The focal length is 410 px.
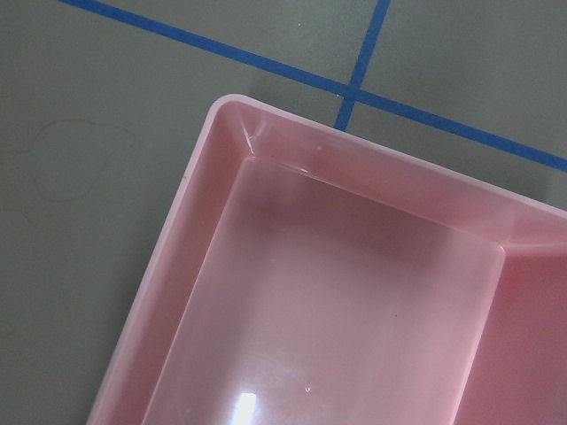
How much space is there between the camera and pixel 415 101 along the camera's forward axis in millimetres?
334

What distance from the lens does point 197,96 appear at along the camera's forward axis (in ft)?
1.09

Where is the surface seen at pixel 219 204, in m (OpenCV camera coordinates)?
(-0.049, -0.005, 0.306)

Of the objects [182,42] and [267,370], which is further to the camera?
[182,42]

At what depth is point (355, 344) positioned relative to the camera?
1.037 ft

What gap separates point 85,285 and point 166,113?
15.0 cm

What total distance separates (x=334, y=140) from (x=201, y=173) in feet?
0.26

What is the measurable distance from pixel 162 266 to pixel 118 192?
4.88 inches

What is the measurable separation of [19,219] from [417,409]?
345mm

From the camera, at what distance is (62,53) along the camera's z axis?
336 mm

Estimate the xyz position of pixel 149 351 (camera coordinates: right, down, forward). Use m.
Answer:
(-0.087, 0.091, 0.265)

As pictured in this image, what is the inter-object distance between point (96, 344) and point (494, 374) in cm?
29.6

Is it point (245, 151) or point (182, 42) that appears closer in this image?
point (245, 151)

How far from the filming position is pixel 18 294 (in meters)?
0.32

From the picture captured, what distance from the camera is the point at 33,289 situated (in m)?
0.32

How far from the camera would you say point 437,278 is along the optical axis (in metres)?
0.32

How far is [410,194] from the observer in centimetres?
28.6

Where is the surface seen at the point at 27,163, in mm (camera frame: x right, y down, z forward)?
(-207, -38, 328)

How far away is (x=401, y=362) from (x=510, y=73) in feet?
0.82

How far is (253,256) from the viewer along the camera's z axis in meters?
0.32
